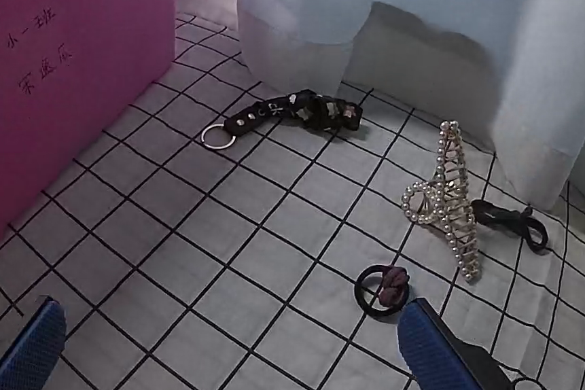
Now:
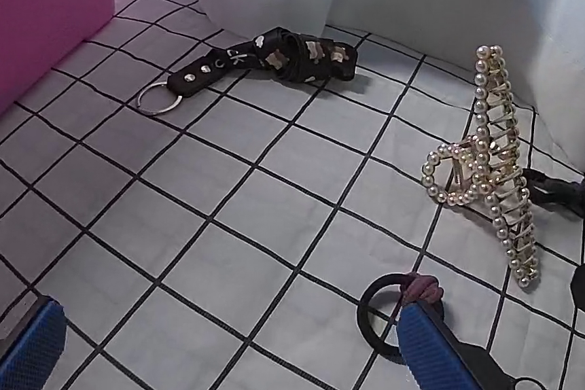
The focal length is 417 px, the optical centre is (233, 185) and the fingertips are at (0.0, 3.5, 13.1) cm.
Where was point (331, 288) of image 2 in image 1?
[338, 273]
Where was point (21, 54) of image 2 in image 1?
[111, 95]
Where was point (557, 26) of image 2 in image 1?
[511, 96]
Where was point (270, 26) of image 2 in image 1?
[300, 86]
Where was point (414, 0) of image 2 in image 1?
[408, 66]
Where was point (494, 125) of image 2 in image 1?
[450, 172]
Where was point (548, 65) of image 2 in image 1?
[503, 124]
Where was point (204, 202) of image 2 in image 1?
[256, 214]
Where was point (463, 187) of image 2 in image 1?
[429, 211]
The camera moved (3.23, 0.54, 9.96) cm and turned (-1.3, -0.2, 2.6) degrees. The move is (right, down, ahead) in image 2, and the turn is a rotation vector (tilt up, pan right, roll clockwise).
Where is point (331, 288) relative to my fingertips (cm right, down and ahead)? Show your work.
Match in image 1: (338, 273)
Lens distortion: small
Corrected for the turn = (338, 273) rotated by (1.3, 0.2, -2.6) degrees = (343, 258)
Shift in y = 258 - 288 = -30 px
Pixels from centre = 258 - 185 = 73 px
Depth = (focal length · move down - pixels from centre · move ahead) / shift = (417 · 0.54 - 73 · 9.96) / (-30) = (225.18 - 727.08) / (-30) = -501.9 / (-30) = 16.7 cm
Right of the camera ≈ 4.1 cm
Down from the camera ≈ 4.3 cm
Offset = (right, down, depth) - fingertips = (4.1, 4.3, 16.7) - (0.0, 3.5, 13.1) = (4.1, 0.8, 3.6) cm
Between the fingers? no
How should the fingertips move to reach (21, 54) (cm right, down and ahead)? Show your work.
Match in image 1: (111, 95)
Lens distortion: too large to triangulate
Depth by eye ≈ 23.6 cm
Right of the camera ≈ -13.7 cm
Down from the camera ≈ -8.5 cm
Offset = (right, down, depth) - fingertips = (-13.7, -8.5, 23.6) - (0.0, 3.5, 13.1) = (-13.7, -12.0, 10.5) cm
Between the fingers? no
